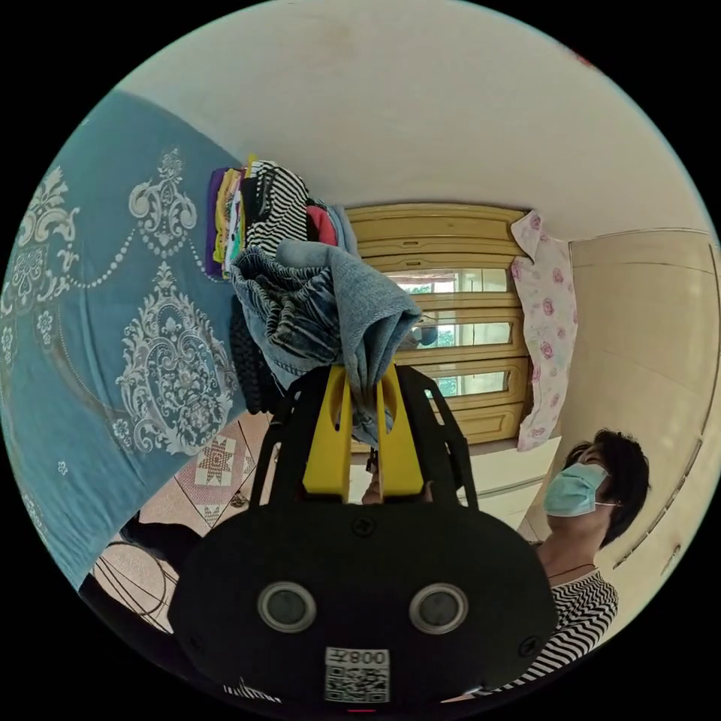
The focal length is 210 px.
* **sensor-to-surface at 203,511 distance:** 1.02 m
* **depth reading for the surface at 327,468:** 0.07 m
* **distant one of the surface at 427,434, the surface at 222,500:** the surface at 222,500
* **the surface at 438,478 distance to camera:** 0.06 m
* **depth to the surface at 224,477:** 1.35 m
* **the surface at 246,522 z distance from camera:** 0.04 m
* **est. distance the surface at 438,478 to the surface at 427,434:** 0.02 m
